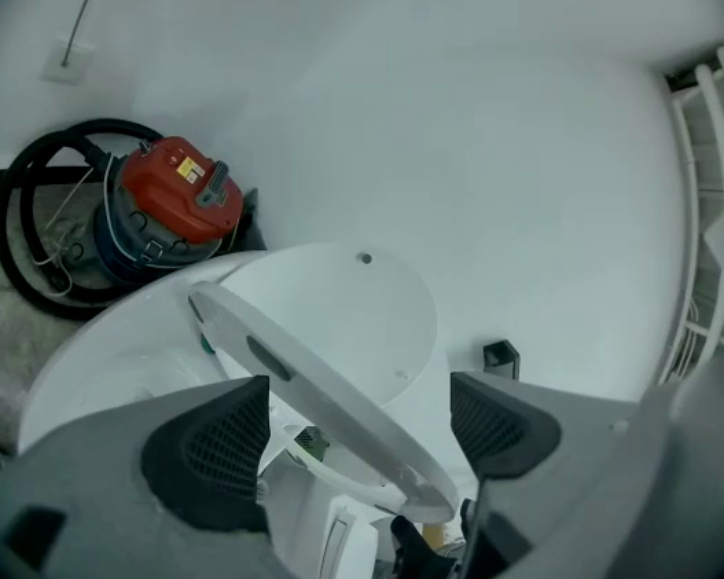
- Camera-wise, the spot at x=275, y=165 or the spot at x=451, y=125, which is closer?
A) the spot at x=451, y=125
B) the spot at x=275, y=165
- A
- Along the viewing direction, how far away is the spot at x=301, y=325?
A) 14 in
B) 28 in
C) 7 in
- A
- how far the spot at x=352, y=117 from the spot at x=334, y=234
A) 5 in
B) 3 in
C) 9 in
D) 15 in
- D
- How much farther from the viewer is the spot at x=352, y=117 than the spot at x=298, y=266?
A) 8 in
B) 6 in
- A
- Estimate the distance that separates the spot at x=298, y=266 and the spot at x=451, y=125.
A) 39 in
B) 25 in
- B
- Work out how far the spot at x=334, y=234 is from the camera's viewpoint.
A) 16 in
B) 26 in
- B
